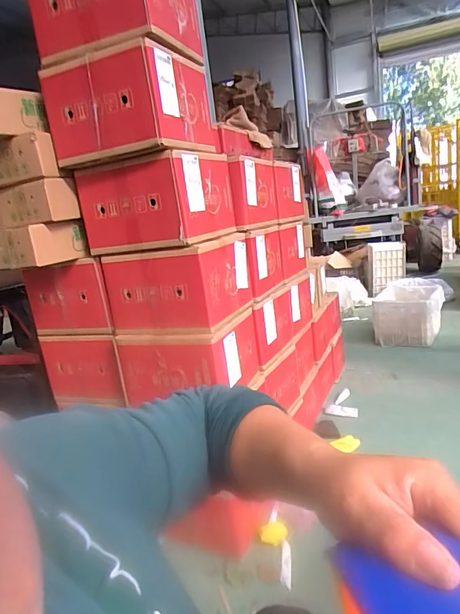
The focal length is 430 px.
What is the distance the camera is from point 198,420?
409 mm

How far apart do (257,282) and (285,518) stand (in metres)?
0.71

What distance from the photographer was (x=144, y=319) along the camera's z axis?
112.5 cm

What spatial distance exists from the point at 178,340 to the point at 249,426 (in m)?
0.74

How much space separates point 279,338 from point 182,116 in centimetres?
76.0

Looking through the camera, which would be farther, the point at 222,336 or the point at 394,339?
the point at 394,339

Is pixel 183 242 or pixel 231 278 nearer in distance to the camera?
pixel 183 242

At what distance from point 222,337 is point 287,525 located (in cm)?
61.3

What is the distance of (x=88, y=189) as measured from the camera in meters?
1.08

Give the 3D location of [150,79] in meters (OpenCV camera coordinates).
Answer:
(-0.172, -0.491, 0.926)

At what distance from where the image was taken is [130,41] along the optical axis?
3.041ft

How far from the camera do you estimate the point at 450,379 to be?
2205 mm

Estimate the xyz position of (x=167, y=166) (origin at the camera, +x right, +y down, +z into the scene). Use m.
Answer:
(-0.143, -0.320, 0.974)

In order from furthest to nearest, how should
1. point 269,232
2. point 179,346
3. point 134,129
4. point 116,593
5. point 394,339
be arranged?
point 394,339
point 269,232
point 179,346
point 134,129
point 116,593

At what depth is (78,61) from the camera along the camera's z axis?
3.244 ft

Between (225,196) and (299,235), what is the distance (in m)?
0.63

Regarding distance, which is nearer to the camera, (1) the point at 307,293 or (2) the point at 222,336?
(2) the point at 222,336

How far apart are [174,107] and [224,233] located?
33.2 centimetres

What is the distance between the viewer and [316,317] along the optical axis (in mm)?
1916

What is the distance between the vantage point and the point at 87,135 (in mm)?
1022

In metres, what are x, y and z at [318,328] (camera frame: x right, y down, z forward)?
(0.401, 0.099, 1.943)

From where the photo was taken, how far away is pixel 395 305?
266.9 centimetres

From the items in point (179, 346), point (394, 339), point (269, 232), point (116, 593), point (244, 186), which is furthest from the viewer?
point (394, 339)
